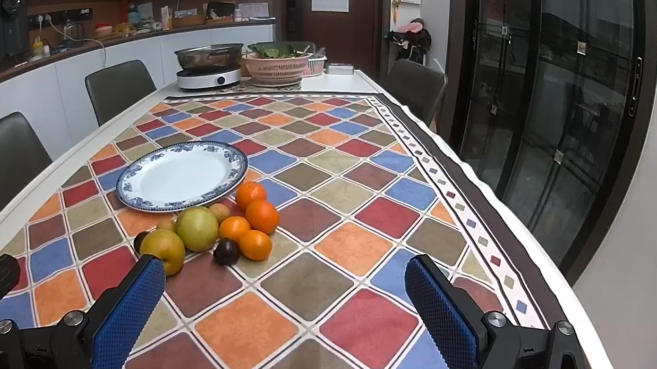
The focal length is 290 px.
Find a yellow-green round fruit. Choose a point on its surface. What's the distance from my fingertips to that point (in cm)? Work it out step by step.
Where the fingertips would meet: pixel (288, 250), depth: about 12.9 cm
Yellow-green round fruit: pixel (195, 223), depth: about 29.2 cm
Forward = object depth - fingertip depth = 29.2 - 12.9 = 16.3 cm
Right of the fingertips: about -9.5 cm
Down from the fingertips: about 1.9 cm
Distance = sqrt(forward^2 + right^2 + down^2) = sqrt(16.3^2 + (-9.5)^2 + 1.9^2) = 19.0 cm
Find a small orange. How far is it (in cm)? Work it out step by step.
Location: (256, 244)
Edges: (240, 237), (269, 252)
Size in pixels = sqrt((269 - 240)^2 + (252 - 237)^2) = 33 px
Actual size: about 3.4 cm
Depth = focal length * actual size / size in pixels = 290 * 3.4 / 33 = 29.9 cm
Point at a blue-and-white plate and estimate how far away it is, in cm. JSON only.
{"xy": [180, 176], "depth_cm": 45.7}
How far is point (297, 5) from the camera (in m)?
2.285
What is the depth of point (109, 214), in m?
0.367
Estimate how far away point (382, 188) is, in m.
0.419
